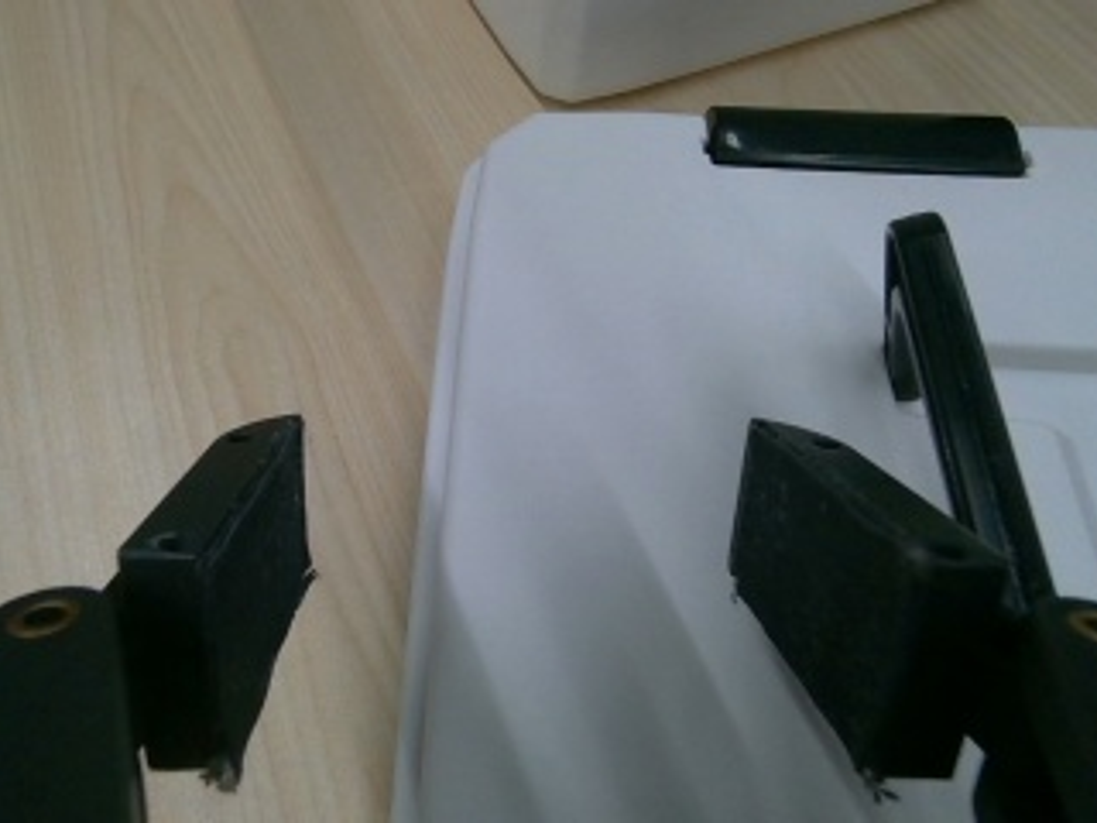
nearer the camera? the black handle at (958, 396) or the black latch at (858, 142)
From the camera's viewpoint, the closer of the black handle at (958, 396) and the black latch at (858, 142) is the black handle.
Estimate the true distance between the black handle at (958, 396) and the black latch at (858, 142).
Between the black handle at (958, 396) and the black latch at (858, 142), the distance is 9 centimeters.
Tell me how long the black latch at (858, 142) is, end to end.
The actual length of the black latch at (858, 142) is close to 7 centimeters.
